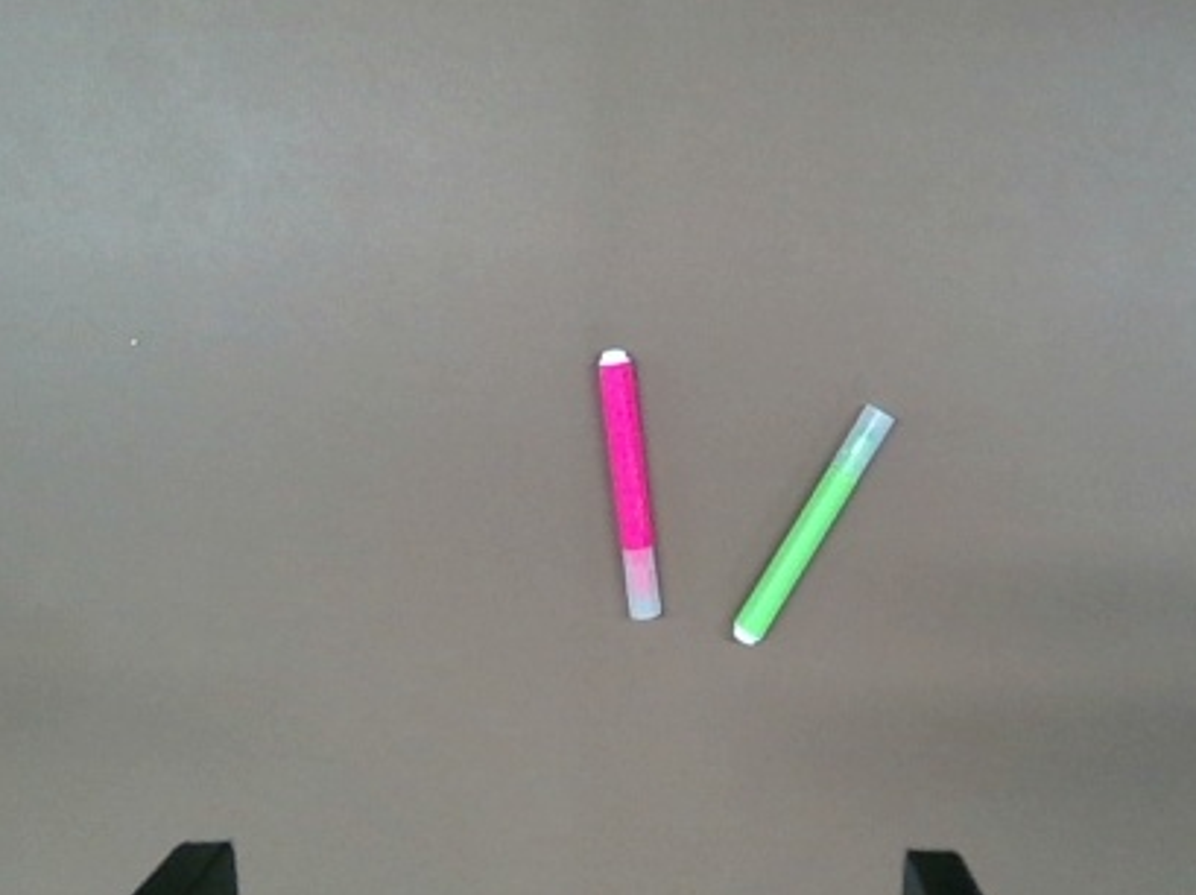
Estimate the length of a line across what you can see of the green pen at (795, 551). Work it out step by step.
Real span: about 13.3 cm
Opposite edges: (741, 642), (880, 411)
Span in the image = sqrt((880 - 741)^2 + (642 - 411)^2) = 270 px
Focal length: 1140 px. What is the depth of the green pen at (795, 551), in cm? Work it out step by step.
Depth = focal length * real span / span in the image = 1140 * 13.3 / 270 = 56.2 cm
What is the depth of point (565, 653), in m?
0.573
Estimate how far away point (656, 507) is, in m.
0.562
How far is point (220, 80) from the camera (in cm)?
53.9
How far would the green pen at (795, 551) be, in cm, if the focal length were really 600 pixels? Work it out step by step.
Depth = focal length * real span / span in the image = 600 * 13.3 / 270 = 29.6 cm
